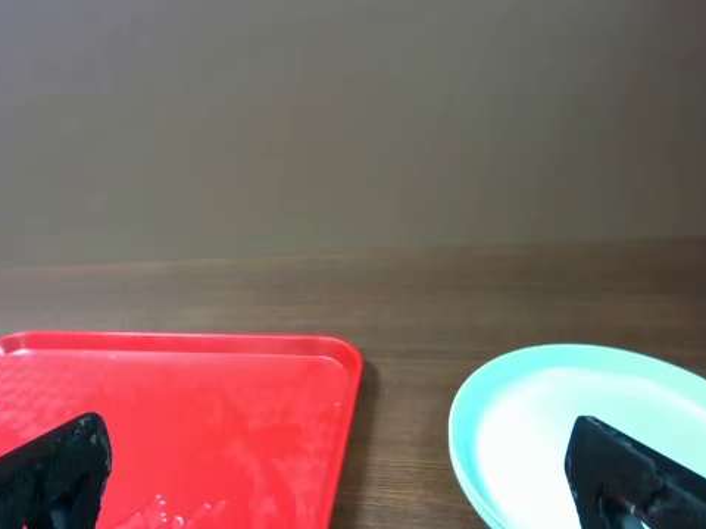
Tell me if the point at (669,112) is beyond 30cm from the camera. Yes
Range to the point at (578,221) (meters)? 0.589m
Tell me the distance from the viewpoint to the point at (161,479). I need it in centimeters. 31.7cm
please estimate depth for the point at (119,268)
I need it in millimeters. 668mm
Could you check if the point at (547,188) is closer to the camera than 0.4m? No
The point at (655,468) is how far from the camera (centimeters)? 7.2cm
